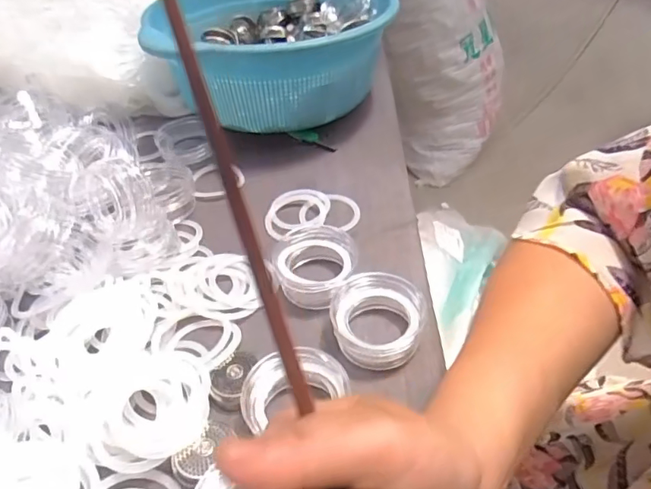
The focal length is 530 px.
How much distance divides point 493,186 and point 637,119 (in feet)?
2.405

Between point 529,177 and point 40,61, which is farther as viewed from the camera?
point 529,177

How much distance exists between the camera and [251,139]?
23.35 inches

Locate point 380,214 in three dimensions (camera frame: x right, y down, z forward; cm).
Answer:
(5.3, -2.8, 50.3)

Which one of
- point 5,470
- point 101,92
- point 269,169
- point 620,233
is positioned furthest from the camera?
point 101,92

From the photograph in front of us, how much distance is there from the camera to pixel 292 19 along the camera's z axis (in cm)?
69.5

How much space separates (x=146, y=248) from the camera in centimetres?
44.4

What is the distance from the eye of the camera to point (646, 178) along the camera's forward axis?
273 millimetres

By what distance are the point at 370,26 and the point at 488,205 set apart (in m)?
1.742

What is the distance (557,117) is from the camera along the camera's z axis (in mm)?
2228

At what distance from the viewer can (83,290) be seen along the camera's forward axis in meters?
0.433

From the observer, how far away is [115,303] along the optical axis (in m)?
0.421

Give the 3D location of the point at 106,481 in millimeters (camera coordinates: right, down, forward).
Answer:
(-133, 143, 326)

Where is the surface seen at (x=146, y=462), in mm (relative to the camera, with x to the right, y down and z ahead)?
(-108, 132, 326)

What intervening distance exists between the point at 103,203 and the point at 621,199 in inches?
14.65

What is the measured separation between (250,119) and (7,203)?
24.9 cm

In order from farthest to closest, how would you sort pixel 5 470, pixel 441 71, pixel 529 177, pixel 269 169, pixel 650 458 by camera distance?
1. pixel 529 177
2. pixel 441 71
3. pixel 269 169
4. pixel 650 458
5. pixel 5 470

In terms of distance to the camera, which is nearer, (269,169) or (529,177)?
(269,169)

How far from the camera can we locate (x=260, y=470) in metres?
0.151

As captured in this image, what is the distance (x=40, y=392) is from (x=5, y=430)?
0.103 ft

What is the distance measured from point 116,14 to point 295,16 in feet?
0.732

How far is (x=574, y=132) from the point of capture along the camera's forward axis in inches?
87.82

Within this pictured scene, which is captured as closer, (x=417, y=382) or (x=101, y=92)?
(x=417, y=382)
